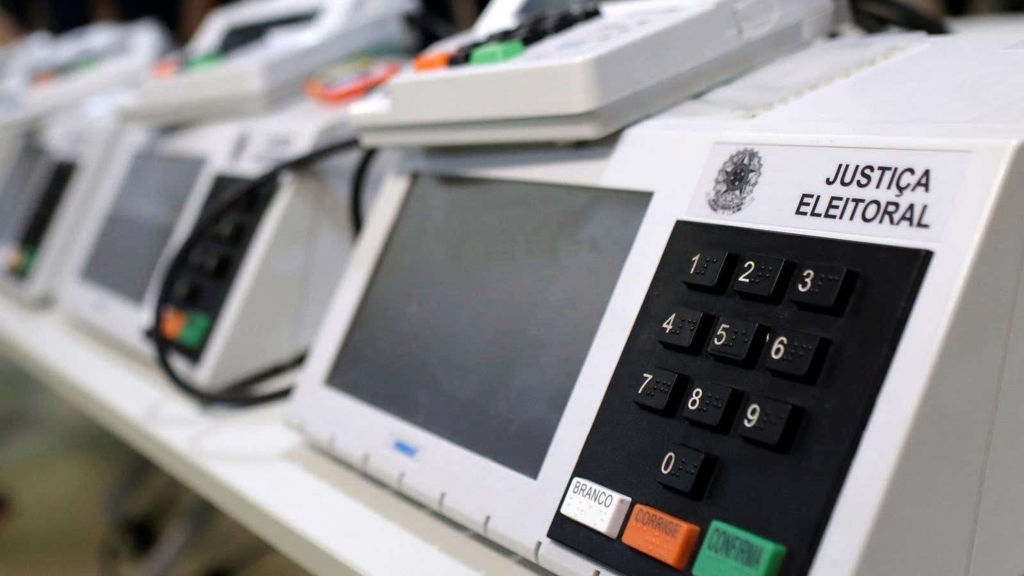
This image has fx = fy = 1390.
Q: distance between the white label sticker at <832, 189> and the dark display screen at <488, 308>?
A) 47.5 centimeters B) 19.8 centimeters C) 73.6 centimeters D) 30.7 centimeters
B) 19.8 centimeters
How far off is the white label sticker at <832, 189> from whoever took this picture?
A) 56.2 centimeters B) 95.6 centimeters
A) 56.2 centimeters
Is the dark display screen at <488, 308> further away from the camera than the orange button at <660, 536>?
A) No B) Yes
B) Yes
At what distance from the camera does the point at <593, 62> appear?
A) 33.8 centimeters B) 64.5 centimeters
B) 64.5 centimeters
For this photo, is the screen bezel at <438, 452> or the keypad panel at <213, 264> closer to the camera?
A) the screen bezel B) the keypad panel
A) the screen bezel
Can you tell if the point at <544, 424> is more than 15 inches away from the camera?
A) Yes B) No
A) Yes
